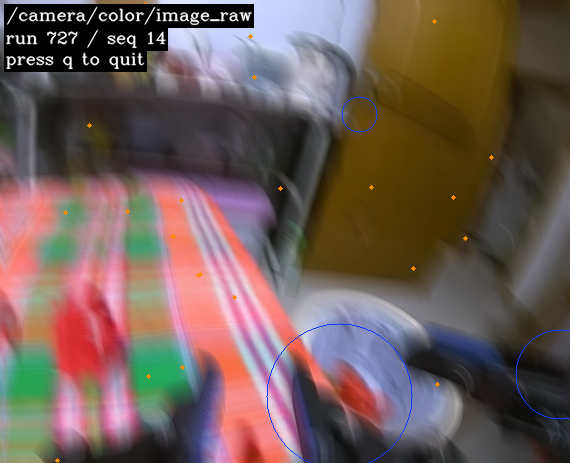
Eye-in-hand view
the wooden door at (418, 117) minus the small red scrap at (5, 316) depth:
99 cm
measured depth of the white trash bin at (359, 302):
45 cm
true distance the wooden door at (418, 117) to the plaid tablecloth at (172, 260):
120 cm
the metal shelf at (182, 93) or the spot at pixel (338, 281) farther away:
the spot at pixel (338, 281)
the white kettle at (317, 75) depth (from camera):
89 cm
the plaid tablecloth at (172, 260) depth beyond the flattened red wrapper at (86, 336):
14 cm
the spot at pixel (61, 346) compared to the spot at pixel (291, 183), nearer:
the spot at pixel (61, 346)
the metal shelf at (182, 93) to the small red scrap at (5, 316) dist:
89 cm
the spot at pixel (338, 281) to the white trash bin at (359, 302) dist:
100 cm
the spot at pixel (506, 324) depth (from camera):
165 cm
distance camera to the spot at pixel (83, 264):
28 cm
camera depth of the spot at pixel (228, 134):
131 cm
